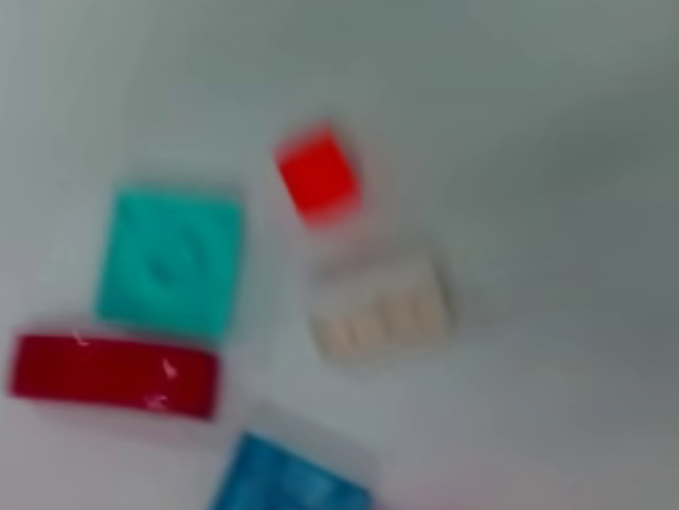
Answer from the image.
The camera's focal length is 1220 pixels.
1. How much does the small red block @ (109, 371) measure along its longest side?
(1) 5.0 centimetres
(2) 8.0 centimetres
(1) 5.0 centimetres
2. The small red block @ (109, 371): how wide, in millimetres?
15 millimetres
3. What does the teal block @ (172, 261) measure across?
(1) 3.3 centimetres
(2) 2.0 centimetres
(1) 3.3 centimetres
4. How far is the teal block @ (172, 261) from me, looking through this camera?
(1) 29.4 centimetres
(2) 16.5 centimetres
(1) 29.4 centimetres
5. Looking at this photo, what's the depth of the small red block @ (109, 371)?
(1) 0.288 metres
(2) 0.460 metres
(1) 0.288 metres
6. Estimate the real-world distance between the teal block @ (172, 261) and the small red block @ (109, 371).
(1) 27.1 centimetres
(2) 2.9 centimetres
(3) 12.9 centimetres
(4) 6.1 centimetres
(2) 2.9 centimetres
